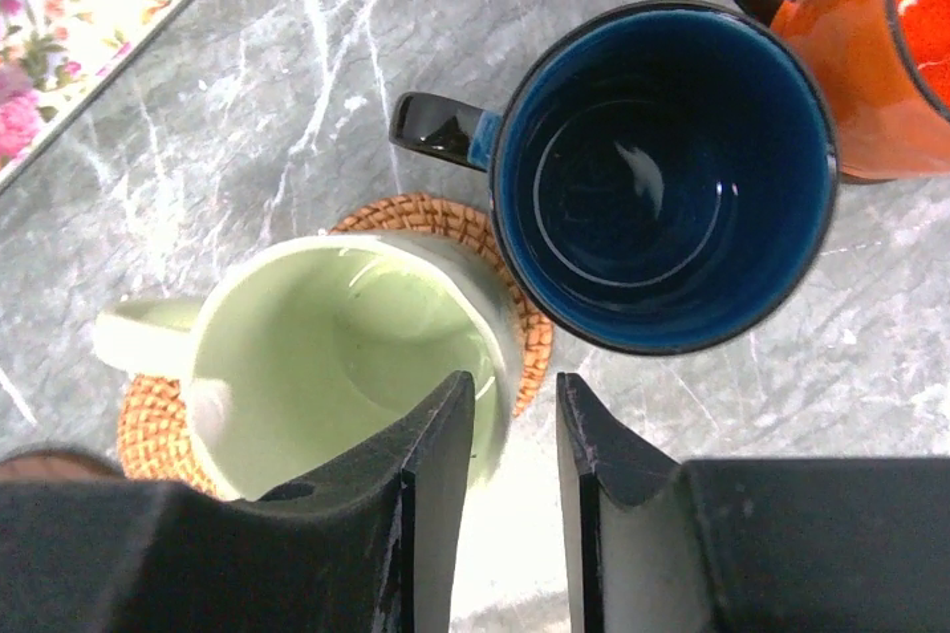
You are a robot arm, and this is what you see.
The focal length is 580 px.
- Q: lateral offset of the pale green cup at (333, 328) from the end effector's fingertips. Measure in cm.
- 7.2 cm to the left, roughly.
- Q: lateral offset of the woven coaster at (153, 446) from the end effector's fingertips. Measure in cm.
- 16.5 cm to the left, roughly.
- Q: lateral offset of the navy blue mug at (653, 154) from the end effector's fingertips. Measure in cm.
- 5.0 cm to the right, roughly.
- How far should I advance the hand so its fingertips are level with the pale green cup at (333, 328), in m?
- Something like 0.055 m.
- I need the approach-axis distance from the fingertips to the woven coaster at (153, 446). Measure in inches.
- Approx. 1.4 in.
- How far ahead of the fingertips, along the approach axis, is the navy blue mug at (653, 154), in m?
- The navy blue mug at (653, 154): 0.108 m.
